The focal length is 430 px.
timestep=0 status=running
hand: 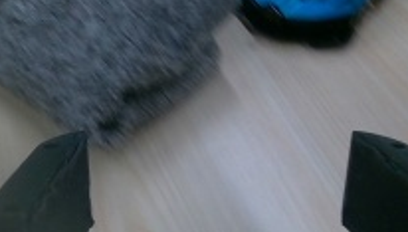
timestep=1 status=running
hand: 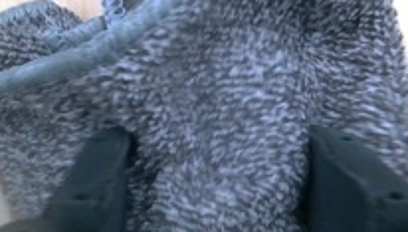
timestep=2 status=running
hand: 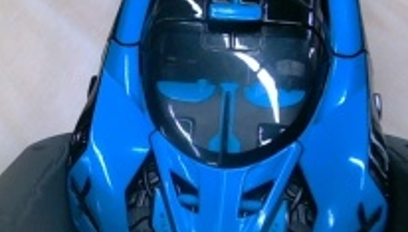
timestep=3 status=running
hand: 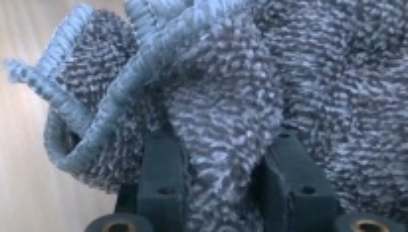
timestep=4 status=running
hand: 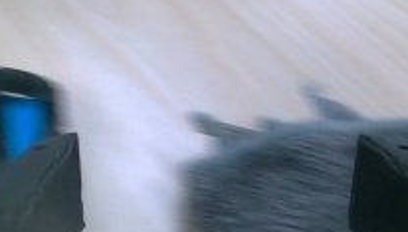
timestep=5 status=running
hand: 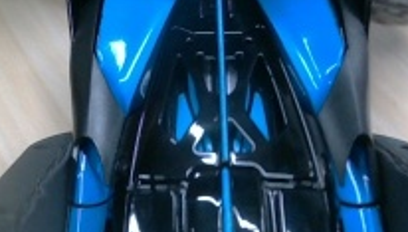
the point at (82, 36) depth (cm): 9
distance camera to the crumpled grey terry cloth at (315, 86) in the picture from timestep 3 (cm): 10
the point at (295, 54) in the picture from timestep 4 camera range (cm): 23
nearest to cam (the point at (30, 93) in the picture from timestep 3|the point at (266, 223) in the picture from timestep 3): point at (266, 223) in the picture from timestep 3
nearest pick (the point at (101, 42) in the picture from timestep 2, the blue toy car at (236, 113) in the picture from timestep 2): blue toy car at (236, 113) in the picture from timestep 2
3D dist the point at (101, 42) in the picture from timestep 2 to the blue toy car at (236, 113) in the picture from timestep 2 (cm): 8
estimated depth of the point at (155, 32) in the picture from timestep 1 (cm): 10
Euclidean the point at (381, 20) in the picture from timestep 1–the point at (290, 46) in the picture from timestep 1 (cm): 2
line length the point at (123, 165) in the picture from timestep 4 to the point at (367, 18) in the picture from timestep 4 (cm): 16
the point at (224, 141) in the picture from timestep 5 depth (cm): 8
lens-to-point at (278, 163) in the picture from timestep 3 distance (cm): 8
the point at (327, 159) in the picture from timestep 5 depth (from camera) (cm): 8
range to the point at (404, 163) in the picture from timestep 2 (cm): 8
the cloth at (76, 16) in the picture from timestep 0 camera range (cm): 18
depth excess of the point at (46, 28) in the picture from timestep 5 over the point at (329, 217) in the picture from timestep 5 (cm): 8
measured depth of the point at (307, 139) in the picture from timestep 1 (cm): 10
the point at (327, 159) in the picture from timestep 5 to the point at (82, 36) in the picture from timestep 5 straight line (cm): 5
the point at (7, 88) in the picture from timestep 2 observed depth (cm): 13
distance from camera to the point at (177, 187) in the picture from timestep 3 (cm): 7
